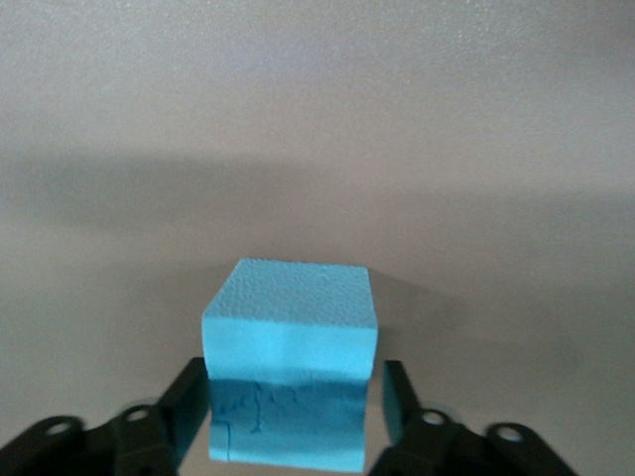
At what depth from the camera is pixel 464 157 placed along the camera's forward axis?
0.155 m

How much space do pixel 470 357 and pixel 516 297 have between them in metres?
0.038

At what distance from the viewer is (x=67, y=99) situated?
0.159 meters

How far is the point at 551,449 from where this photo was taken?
0.097 metres

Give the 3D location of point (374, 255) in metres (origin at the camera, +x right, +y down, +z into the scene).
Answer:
(0.024, 0.006, 0.172)

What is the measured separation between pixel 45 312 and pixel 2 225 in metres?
0.047

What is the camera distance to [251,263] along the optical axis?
0.562 feet

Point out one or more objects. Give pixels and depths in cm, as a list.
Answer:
- teal block (291, 342): 12.3 cm

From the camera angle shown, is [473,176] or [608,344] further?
[608,344]

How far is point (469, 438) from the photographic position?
0.109m

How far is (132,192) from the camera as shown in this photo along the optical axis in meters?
0.171

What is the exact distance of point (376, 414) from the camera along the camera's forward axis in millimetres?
202

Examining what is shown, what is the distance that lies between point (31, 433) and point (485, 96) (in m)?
0.182

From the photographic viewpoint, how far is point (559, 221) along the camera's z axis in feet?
0.530

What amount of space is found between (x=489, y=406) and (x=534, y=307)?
5.9 centimetres

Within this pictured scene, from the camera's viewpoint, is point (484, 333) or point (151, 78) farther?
point (484, 333)

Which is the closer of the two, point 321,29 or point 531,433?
point 531,433

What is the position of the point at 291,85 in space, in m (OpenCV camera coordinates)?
(-0.012, -0.062, 0.151)
